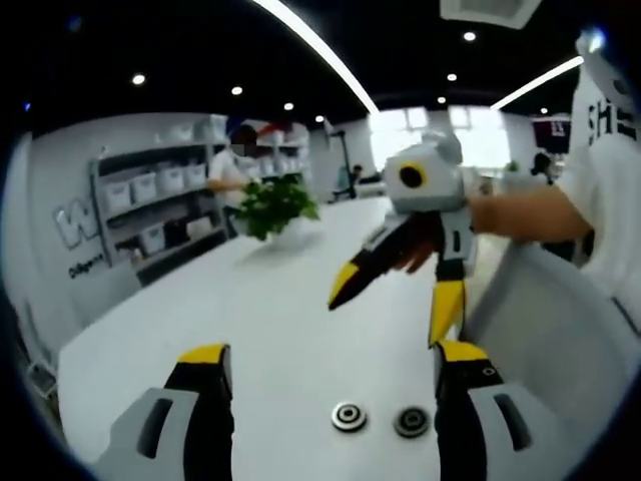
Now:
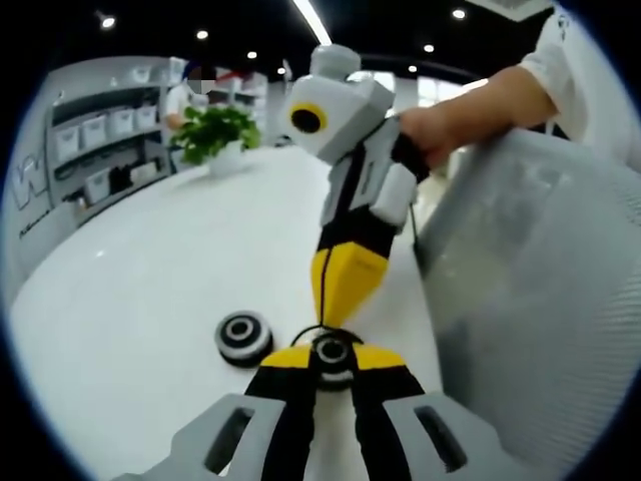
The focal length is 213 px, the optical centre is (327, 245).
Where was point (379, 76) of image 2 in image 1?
[412, 113]
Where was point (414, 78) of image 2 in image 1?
[444, 109]
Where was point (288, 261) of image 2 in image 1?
[369, 357]
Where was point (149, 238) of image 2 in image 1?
[239, 326]
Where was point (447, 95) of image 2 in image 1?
[478, 120]
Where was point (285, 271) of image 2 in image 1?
[368, 366]
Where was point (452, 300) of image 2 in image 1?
hidden
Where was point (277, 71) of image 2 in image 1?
[316, 120]
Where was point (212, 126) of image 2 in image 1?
[273, 206]
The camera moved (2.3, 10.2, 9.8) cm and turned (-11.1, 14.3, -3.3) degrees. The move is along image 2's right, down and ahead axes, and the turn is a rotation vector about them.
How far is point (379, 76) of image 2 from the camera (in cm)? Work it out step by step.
Same point in image 1: (412, 113)
Lens distortion: too large to triangulate
Depth ≈ 359.6 cm
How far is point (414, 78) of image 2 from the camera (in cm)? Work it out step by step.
Same point in image 1: (444, 109)
Lens distortion: too large to triangulate
Depth ≈ 341.1 cm
